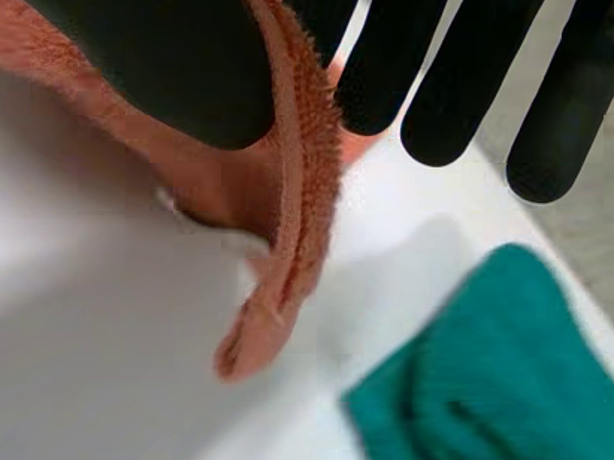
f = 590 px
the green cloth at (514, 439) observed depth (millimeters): 216
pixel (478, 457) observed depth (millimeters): 228
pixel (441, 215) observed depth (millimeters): 429
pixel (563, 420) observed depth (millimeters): 227
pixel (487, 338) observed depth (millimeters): 260
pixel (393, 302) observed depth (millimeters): 322
